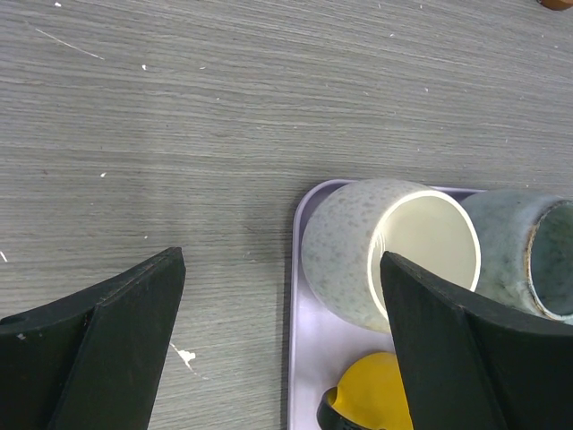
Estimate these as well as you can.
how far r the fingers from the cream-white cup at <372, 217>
5.8 centimeters.
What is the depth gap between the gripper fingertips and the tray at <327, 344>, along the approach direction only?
Something like 1.1 centimeters.
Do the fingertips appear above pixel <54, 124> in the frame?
No.
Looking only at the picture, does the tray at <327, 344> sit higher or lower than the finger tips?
In the picture, the tray at <327, 344> appears lower than the finger tips.
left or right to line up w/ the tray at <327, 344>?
Right for the tray at <327, 344>.
